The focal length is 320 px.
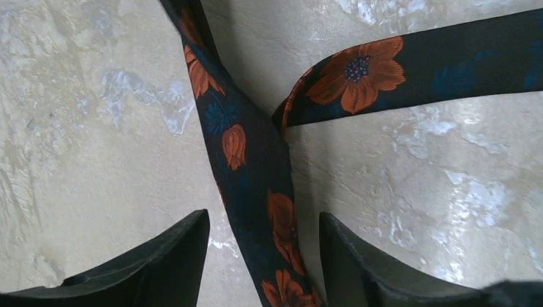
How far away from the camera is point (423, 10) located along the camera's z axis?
0.14m

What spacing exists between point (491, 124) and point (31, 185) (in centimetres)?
27.0

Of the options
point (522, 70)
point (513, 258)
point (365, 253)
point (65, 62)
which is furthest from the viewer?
point (65, 62)

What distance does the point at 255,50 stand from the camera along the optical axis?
16.0cm

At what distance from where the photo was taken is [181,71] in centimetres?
17.1

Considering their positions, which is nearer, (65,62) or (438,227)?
(438,227)

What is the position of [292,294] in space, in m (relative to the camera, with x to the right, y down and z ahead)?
(0.010, 0.067, 0.148)

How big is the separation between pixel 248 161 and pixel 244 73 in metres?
0.05

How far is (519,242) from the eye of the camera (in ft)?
0.49

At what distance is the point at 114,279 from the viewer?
71 millimetres

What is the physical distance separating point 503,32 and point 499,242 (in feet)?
0.32

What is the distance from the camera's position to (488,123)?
14.3cm

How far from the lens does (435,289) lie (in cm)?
5.9

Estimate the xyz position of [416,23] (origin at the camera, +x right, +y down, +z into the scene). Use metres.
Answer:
(0.065, -0.058, 0.142)

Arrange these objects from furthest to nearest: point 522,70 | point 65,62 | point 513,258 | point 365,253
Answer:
point 65,62 → point 513,258 → point 522,70 → point 365,253

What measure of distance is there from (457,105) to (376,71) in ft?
0.14

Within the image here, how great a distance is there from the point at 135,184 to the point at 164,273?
11.7cm

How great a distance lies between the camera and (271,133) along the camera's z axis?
5.35 inches

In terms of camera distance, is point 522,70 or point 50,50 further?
point 50,50

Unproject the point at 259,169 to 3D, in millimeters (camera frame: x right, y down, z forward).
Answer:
(-5, 7, 141)

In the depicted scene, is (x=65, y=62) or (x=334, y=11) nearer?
(x=334, y=11)

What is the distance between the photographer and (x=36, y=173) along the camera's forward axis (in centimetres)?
20.7

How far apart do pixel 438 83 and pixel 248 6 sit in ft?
0.31
